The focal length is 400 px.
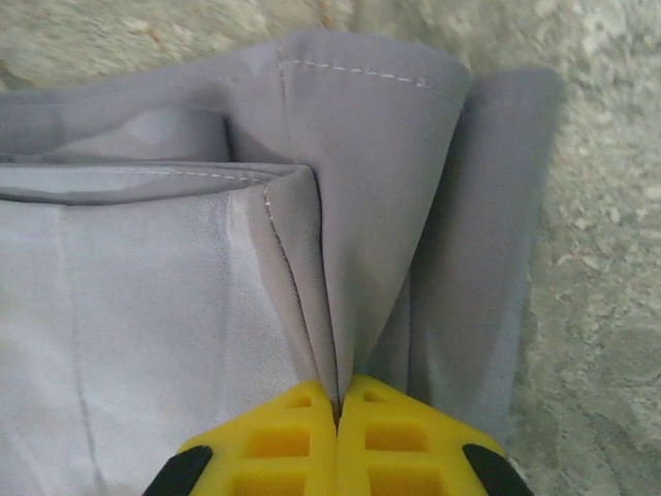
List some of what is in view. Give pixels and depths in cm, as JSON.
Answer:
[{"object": "lavender cloth", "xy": [351, 207], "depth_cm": 9.4}]

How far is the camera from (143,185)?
5.06 inches

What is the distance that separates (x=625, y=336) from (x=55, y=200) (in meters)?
0.180

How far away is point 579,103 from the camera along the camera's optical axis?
8.4 centimetres

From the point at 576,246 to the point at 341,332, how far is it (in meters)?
0.053

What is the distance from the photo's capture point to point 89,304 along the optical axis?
149 mm

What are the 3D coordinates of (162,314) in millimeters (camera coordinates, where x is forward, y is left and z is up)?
(133, 56, -22)

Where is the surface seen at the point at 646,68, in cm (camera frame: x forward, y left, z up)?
(7.9, -6.2, 3.5)

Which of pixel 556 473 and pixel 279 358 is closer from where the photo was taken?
pixel 556 473

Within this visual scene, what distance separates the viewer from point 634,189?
0.262ft

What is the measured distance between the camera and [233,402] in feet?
0.400

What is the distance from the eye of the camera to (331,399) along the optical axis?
0.268 ft

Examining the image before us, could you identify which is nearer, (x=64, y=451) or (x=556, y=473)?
(x=556, y=473)

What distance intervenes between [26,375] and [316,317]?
0.519 feet

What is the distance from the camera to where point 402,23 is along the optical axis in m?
0.101

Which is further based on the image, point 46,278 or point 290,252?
point 46,278

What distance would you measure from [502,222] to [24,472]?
23.0 centimetres

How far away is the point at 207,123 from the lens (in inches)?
4.91
